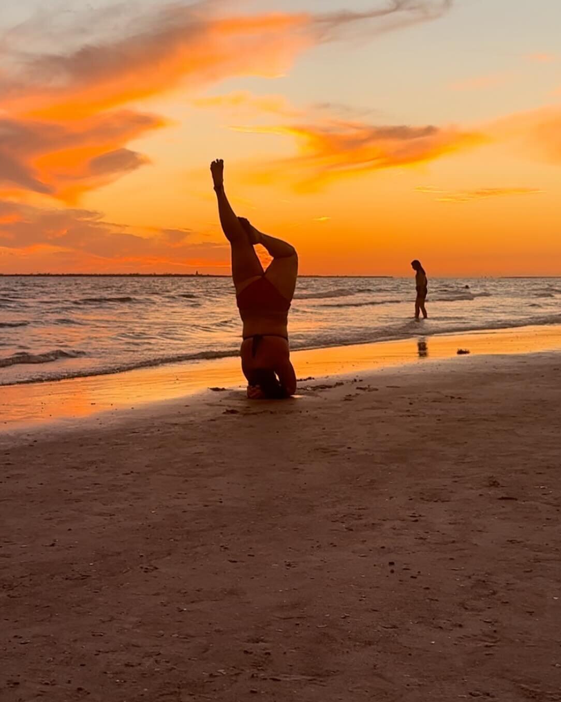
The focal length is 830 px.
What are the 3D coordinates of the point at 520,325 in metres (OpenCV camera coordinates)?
(7.85, -0.84, 27.28)

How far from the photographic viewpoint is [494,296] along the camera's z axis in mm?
60617

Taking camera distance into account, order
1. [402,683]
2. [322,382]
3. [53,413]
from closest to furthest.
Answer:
[402,683] < [53,413] < [322,382]

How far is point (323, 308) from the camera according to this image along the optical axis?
132 ft

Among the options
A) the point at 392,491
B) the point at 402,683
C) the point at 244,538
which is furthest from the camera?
the point at 392,491

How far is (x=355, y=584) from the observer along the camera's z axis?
153 inches

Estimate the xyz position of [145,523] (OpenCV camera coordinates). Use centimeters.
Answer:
(-80, 101, 494)

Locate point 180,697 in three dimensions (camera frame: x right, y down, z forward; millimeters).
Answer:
(-345, 1189, 2914)

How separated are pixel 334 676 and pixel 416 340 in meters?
18.2

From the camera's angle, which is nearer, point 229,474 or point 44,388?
point 229,474

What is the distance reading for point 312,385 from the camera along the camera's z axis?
11322 mm

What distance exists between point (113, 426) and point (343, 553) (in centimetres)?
453

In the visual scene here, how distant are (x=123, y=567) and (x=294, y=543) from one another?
0.91 m

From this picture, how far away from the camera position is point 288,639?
11.0ft

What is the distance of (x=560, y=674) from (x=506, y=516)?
1.84m

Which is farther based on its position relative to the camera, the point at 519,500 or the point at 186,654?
the point at 519,500

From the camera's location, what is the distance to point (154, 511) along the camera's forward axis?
17.1ft

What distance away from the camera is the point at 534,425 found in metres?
7.60

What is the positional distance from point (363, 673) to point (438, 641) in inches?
15.5

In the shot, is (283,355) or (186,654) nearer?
(186,654)

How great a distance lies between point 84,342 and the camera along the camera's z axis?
796 inches

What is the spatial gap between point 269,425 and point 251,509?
2.98 meters

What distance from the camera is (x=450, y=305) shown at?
43.9 metres
